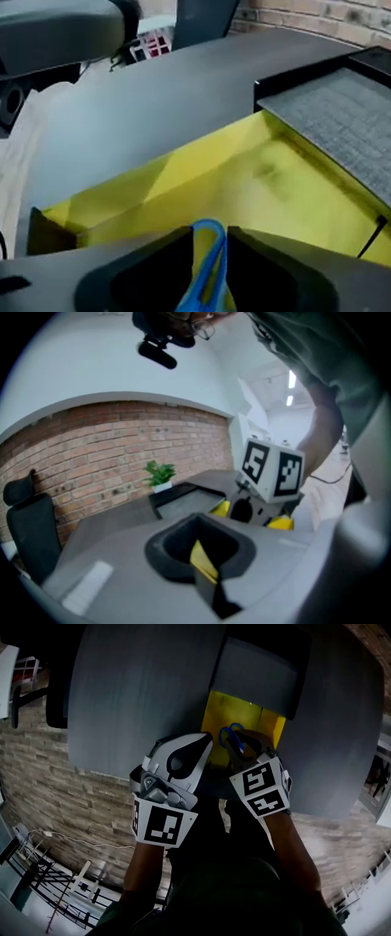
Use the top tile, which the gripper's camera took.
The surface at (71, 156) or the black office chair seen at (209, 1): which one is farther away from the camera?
The black office chair seen at (209, 1).
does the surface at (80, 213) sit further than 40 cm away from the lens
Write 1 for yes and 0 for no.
0
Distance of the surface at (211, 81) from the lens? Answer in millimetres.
341 mm.
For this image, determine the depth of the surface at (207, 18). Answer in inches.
28 in.
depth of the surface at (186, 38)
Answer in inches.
34 in.
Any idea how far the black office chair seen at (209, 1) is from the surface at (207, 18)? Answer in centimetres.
8 cm.
